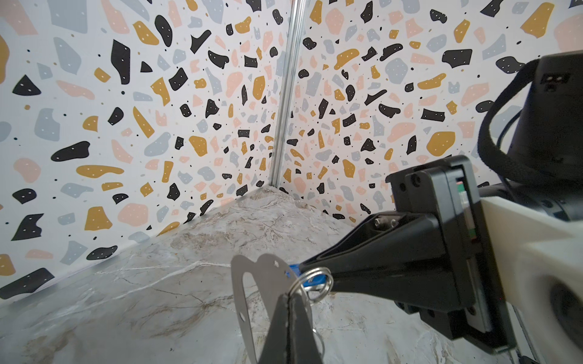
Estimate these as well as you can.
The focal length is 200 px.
[request] Compute the norm of the vector from the spot at pixel (324, 350) to the blue key at (315, 281).
[reply] about 305 mm
[request] Is the blue key at (315, 281) nearer than 70 mm to the camera or not?
[reply] no
[request] At what distance from the camera does the spot at pixel (324, 350) appear?
[reply] about 341 mm
[request] I'd like to know which is nearer the camera: the spot at pixel (106, 21) or the spot at pixel (482, 24).
[reply] the spot at pixel (106, 21)
[request] how far is the spot at pixel (482, 24) from the spot at pixel (401, 230) in real life
[reply] about 612 mm
[request] Where along the depth axis is the spot at pixel (373, 33), counting from the camera?
[reply] about 554 mm
[request] If I'm looking through this camera, how far away is the spot at pixel (54, 36)?
[reply] about 278 mm
